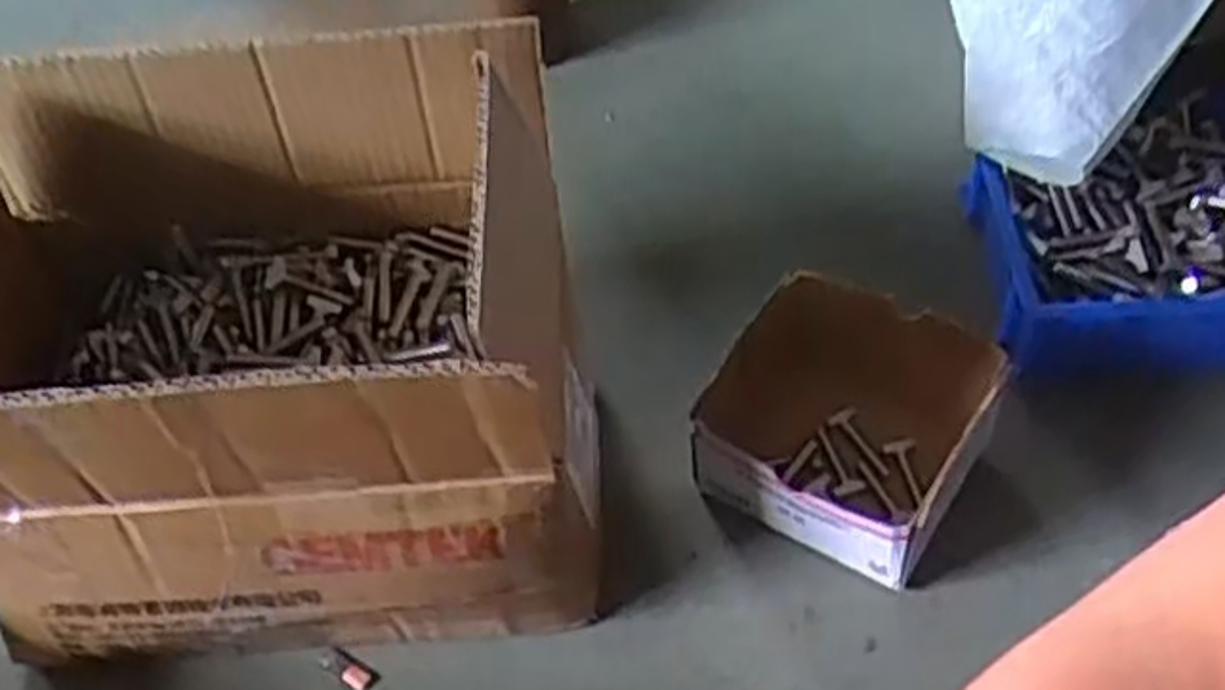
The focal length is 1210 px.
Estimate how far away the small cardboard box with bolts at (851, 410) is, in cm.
74.0
